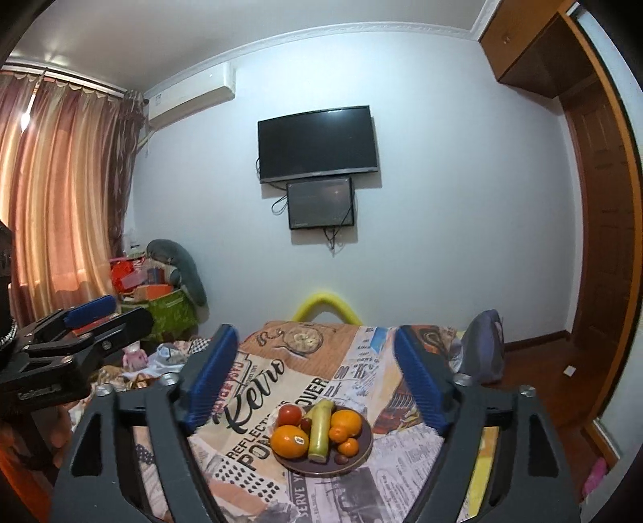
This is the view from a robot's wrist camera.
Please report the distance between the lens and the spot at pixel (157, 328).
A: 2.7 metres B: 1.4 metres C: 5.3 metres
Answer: B: 1.4 metres
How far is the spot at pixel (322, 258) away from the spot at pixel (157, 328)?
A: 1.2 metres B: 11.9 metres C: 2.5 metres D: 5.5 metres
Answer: A: 1.2 metres
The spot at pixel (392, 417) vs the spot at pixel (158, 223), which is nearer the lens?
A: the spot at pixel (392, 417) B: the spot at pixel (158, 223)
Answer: A: the spot at pixel (392, 417)
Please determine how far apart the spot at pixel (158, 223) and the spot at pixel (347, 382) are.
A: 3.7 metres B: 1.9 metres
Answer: B: 1.9 metres
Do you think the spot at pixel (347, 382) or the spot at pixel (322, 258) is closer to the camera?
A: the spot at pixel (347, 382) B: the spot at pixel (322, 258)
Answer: A: the spot at pixel (347, 382)
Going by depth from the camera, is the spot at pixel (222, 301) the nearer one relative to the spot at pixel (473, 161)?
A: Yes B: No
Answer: B: No
